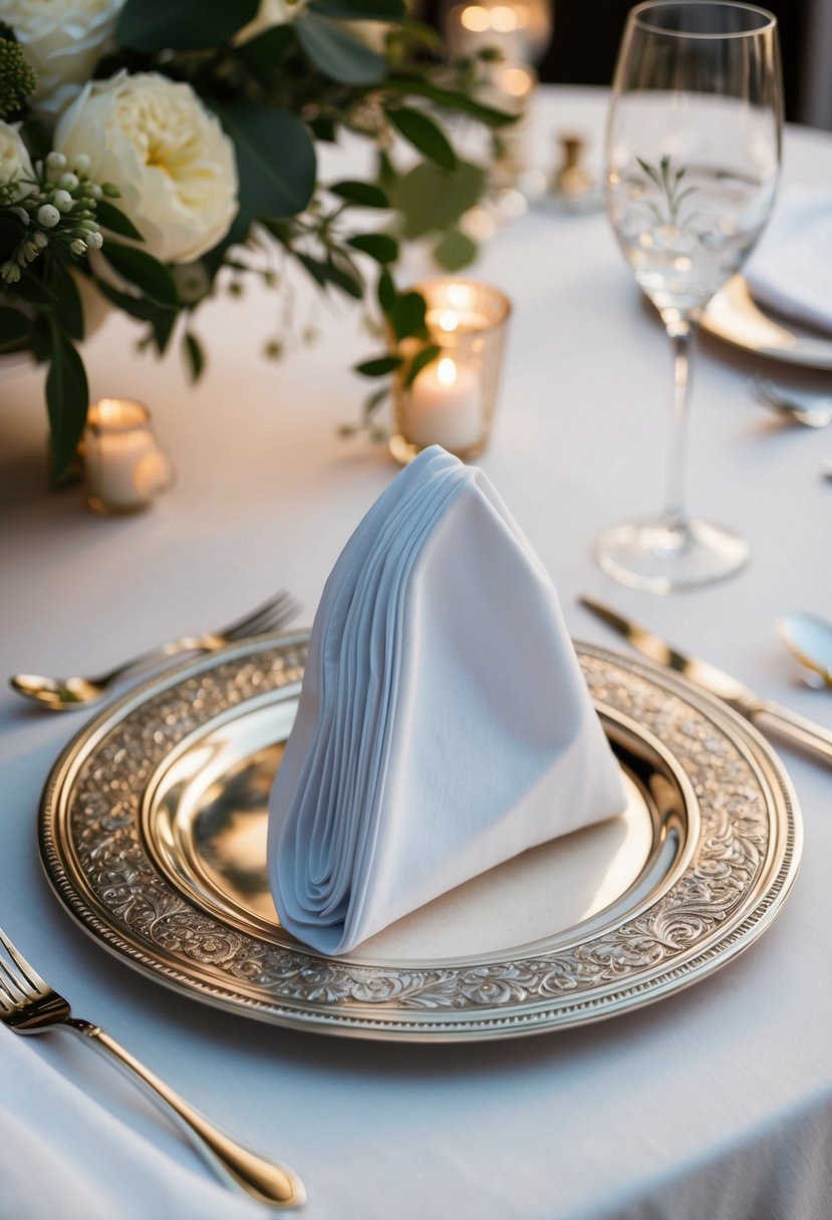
The span of the folded white napkin located at <430, 713> from edge to edge is 12.8 cm.
The estimated depth of the silver charger plate located at <479, 937> from the camera is 82.4 cm.
Judging true size, the larger of the glass votive holder located at <454, 371> and the silver charger plate located at <479, 937> is the silver charger plate.
